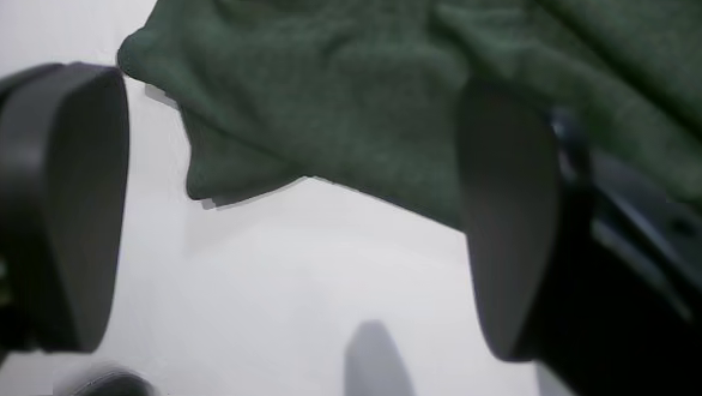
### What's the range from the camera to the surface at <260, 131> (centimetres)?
27.5

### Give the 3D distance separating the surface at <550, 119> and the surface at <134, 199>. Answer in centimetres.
26.9

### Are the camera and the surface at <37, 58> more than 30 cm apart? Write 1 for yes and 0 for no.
1

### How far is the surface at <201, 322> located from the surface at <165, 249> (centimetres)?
4.1

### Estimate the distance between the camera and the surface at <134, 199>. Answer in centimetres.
31.7

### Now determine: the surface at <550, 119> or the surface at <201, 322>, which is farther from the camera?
surface at <201, 322>

